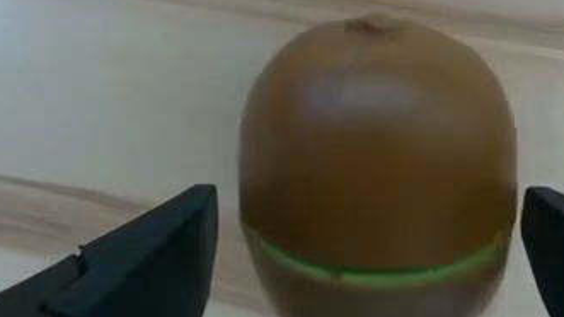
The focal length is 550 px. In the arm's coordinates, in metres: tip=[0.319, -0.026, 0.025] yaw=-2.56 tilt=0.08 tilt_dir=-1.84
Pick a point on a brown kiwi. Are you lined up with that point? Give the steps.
Brown kiwi: at (379, 184)
Where the gripper would land: (372, 209)
Gap right in the picture ≈ 0.000 m
Gap up in the picture ≈ 0.009 m
Picture right, in the arm's axes = (cos(yaw), sin(yaw)) = (cos(-2.56), sin(-2.56)) = (-0.836, -0.549)
Picture up, in the arm's axes = (-sin(yaw), cos(yaw)) = (0.549, -0.836)
Move = gap right * picture right + gap up * picture up = 0.000 * (-0.836, -0.549) + 0.009 * (0.549, -0.836) = (0.005, -0.008) m
Goal = tip + move = (0.319, -0.026) + (0.005, -0.008) = (0.324, -0.034) m
Distance to move = sqrt(0.005^2 + (-0.008)^2) = 0.009 m
Lined up (within 0.02 m)? 0.009 < 0.02, so yes
